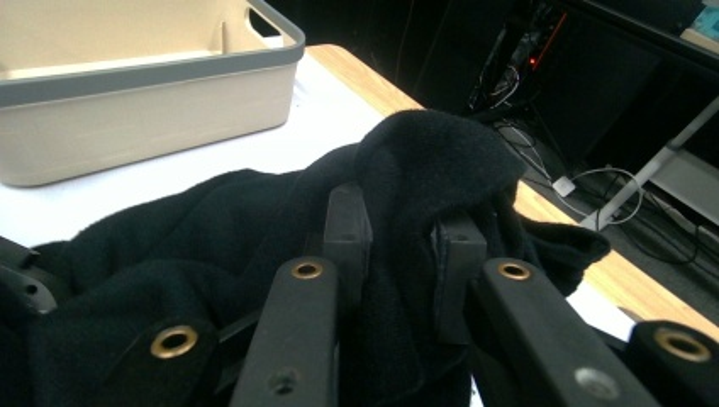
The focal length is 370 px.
Distance of the spot at pixel (x=602, y=131) from the lens (m)? A rough figure will do. 1.4 meters
Say whether the spot at pixel (x=602, y=122) is located less than 0.9 meters from the camera that shot this. Nope
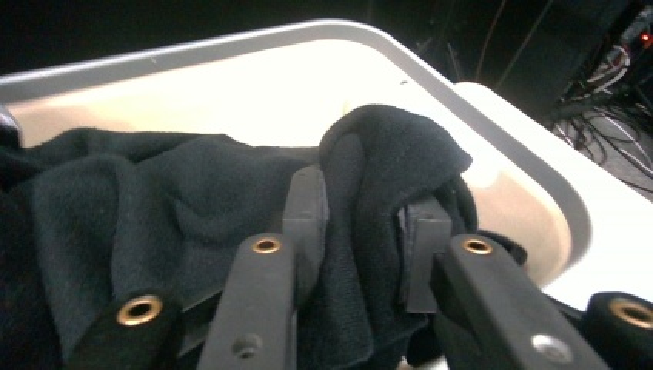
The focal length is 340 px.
Distance of the spot at pixel (x=424, y=22) from the lens (m)? A rough figure will do. 1.2 meters
Say whether the spot at pixel (x=415, y=71) is located less than 0.3 meters from the camera that shot this. Yep
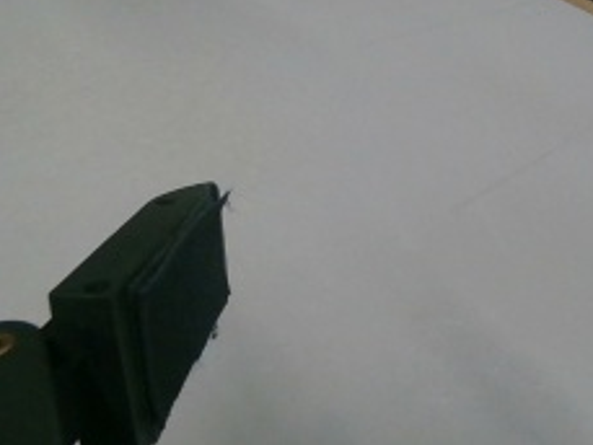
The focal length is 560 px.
Distance of the spot at pixel (x=560, y=270) from the lens (m)? A rough figure will do. 0.2 meters
Say whether the spot at pixel (x=353, y=216) is located less than 0.4 meters from the camera that shot this. Yep
